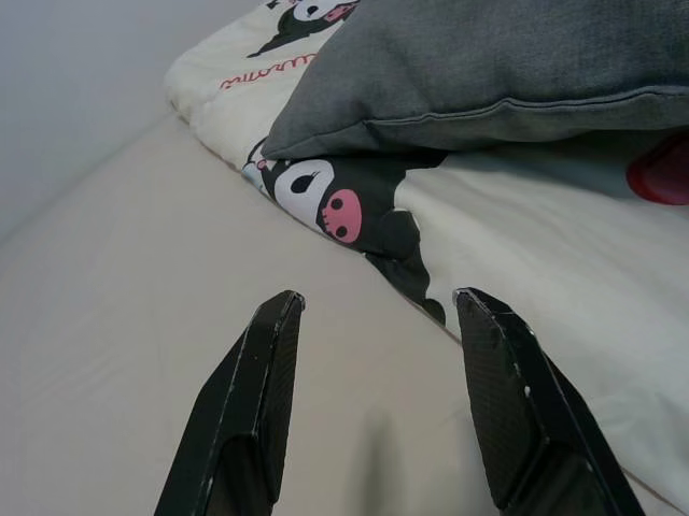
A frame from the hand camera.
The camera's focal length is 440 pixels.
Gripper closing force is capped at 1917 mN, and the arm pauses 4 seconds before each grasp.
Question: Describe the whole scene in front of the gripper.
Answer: Two black gripper fingers point toward a pale, flat surface that looks like a bed. To the right lies white fabric printed with black-and-white cartoon characters, with a dark grey cushion-like item on top. Part of a red object shows at the right edge, and a plain pale wall is at the upper left.

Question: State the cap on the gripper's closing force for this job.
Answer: The closing force is capped at 1917 mN.

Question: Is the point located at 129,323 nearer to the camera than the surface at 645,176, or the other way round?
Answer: The surface at 645,176.

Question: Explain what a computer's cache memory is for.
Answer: Cache memory keeps frequently used data close to the processor so it can be reached faster than from main memory.

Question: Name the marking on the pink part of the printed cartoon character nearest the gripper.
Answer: A small skull face

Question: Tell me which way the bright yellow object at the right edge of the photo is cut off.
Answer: The object at the right edge is red, not yellow, and it's cut off on its right side.

